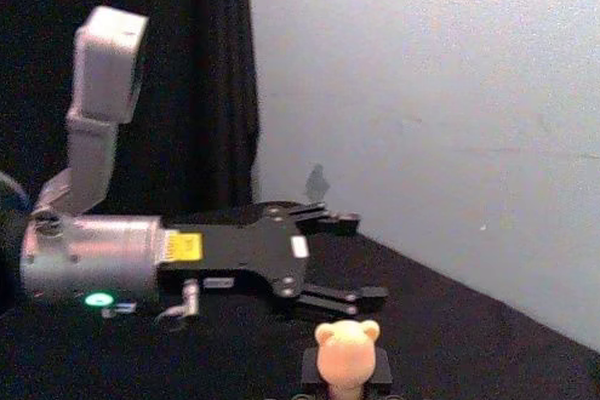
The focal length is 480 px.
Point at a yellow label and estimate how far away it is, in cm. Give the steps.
Position in the image: (183, 246)
Edges: (166, 246), (201, 246)
Size in pixels = 201 − 166 = 35 px
Real size ≈ 2.2 cm
Depth = focal length × real size / size in pixels = 480 × 2.2 / 35 = 30.2 cm
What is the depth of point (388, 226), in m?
0.68
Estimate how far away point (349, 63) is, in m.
0.69
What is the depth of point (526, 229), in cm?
49.8
